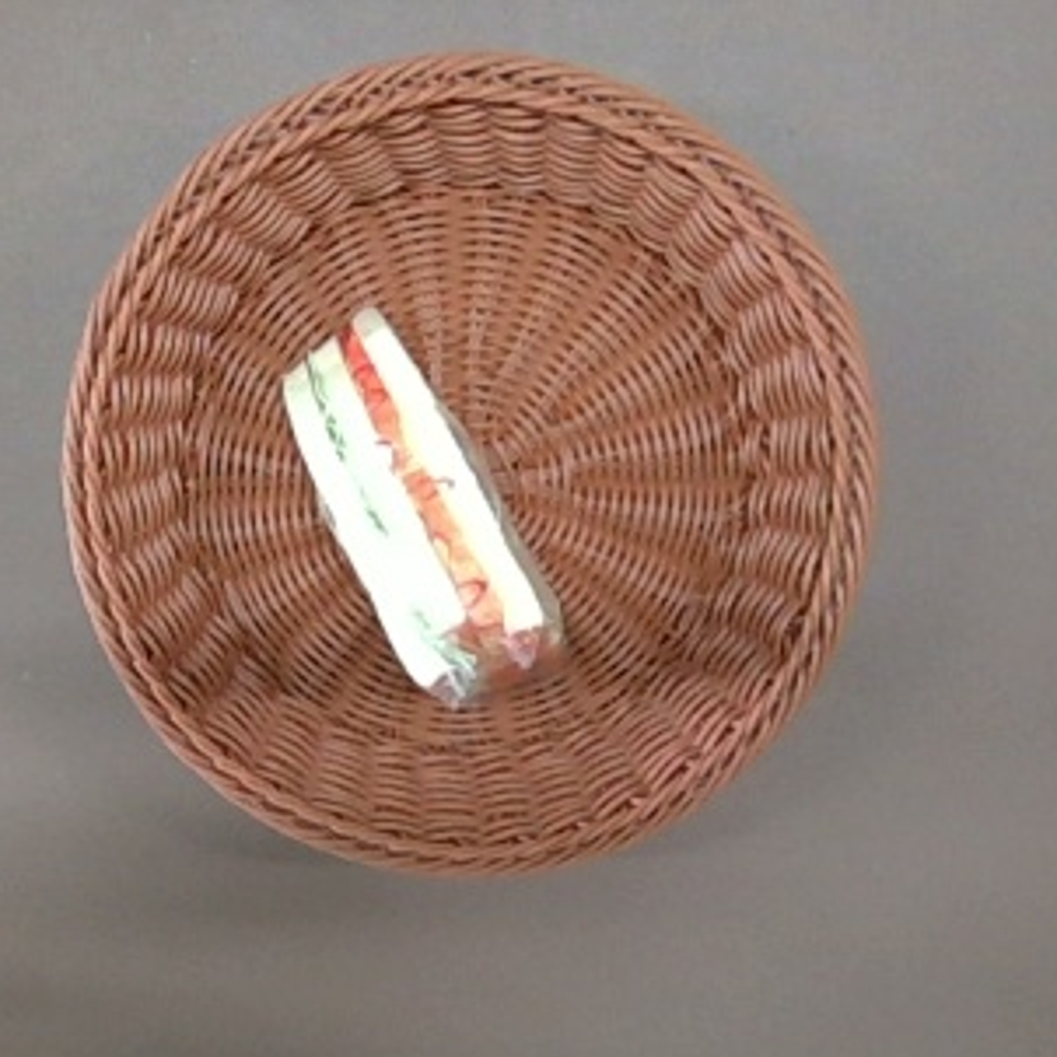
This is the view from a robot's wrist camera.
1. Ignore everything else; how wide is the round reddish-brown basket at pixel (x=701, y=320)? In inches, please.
11.4 in
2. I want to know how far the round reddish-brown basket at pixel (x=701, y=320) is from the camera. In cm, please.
51.2 cm
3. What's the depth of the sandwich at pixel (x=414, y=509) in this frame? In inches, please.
17.8 in
